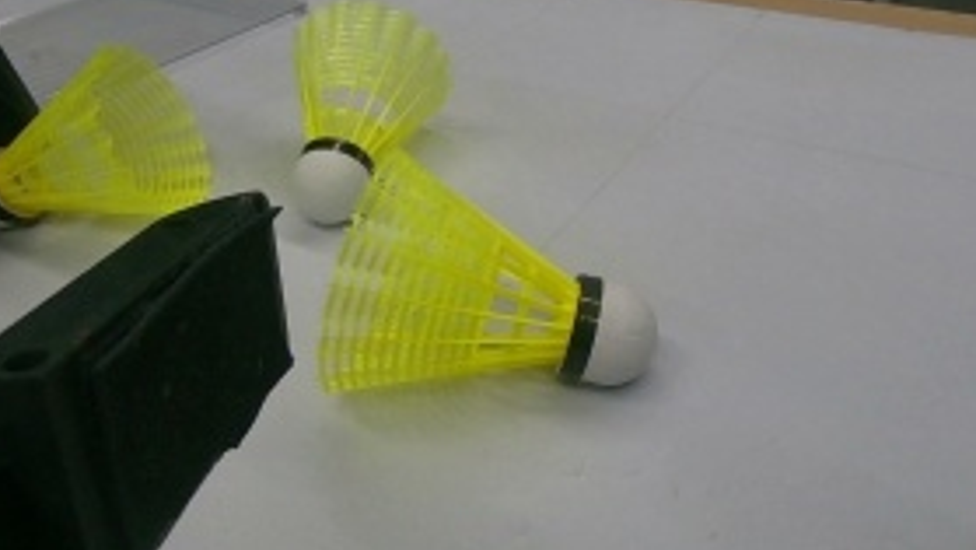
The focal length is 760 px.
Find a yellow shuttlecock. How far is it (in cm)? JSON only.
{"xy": [365, 50], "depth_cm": 28.1}
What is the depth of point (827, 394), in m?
0.201
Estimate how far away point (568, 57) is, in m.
0.392
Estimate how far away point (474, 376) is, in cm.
20.8
